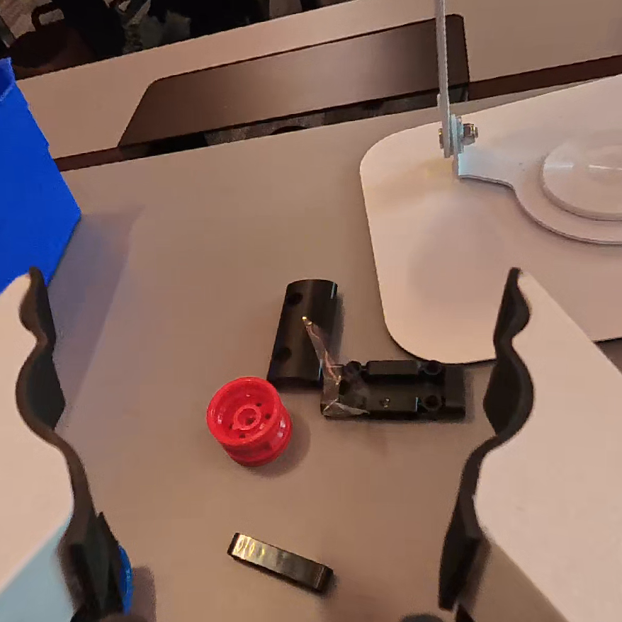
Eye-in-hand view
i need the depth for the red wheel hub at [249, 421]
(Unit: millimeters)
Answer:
231
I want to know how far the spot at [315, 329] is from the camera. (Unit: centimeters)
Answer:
24.8
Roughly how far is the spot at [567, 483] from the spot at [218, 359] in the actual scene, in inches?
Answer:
8.2
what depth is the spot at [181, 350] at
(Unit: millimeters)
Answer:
281
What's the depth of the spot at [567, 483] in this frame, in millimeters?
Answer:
78
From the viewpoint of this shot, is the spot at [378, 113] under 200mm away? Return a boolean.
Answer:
False
